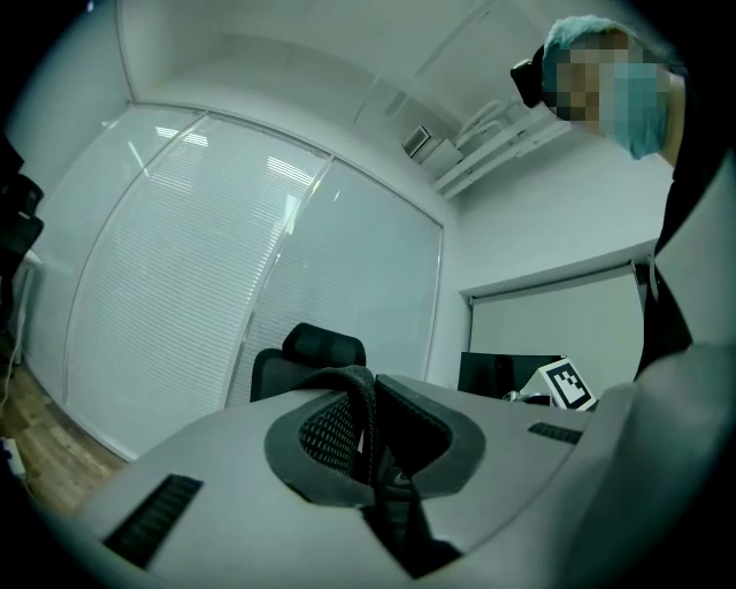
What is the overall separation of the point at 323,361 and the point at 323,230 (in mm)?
751

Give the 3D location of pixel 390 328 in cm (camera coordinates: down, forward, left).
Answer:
(22.9, 111.0, -14.1)

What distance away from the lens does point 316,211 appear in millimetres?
1011

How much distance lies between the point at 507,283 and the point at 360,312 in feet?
3.90

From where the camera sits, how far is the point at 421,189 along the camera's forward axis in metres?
1.58

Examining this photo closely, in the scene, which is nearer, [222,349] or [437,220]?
[222,349]

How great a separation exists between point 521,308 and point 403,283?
3.178 feet

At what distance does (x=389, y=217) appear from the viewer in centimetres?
128.8

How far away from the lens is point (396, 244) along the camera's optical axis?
4.163 ft

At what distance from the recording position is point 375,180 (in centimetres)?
128.6

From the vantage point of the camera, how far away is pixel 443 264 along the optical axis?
1.48 meters

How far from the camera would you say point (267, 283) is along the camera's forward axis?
2.674ft

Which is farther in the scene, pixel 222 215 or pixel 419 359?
pixel 419 359

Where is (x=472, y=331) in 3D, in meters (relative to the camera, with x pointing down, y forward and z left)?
(0.349, 1.415, -0.932)

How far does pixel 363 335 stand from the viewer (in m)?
1.02

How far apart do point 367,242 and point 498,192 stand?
5.220 ft
